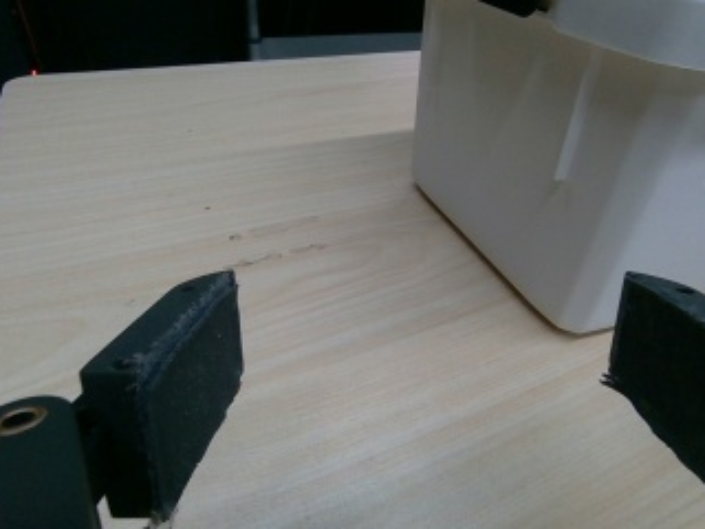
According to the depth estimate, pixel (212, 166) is 32.9 centimetres from the camera.
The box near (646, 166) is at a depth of 15.7 centimetres.
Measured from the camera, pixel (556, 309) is 21.3 centimetres away.
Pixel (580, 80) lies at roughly 17.0 centimetres from the camera.
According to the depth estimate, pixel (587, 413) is 18.5 centimetres from the camera.
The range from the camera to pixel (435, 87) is 26.6 centimetres.
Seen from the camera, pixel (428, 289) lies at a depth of 24.0 centimetres.
